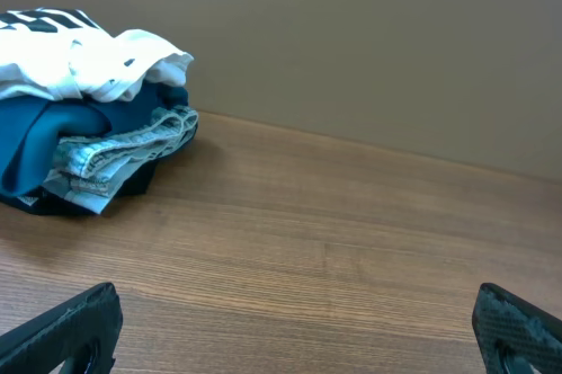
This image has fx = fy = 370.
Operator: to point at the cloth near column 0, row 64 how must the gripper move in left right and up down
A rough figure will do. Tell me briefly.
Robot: 23 cm left and 2 cm up in the tool frame.
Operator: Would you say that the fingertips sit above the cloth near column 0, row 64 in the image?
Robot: No.
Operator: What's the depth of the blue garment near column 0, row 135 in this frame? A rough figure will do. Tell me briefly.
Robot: Close to 26 cm.
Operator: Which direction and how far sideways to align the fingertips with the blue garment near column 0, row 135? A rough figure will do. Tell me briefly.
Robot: Approximately 22 cm left.
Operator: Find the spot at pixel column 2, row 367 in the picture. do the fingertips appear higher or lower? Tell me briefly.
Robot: The fingertips are higher in the picture.
